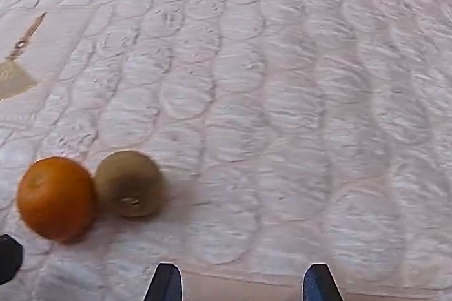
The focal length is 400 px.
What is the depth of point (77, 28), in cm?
25.8
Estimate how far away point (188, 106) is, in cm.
20.0
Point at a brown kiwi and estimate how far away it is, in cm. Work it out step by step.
Pixel: (130, 181)
Edge pixels: (95, 184), (163, 184)
Size in the image = 163 - 95 = 68 px
Actual size ≈ 2.7 cm
Distance = focal length * actual size / size in the image = 400 * 2.7 / 68 = 15.9 cm
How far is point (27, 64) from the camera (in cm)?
23.7
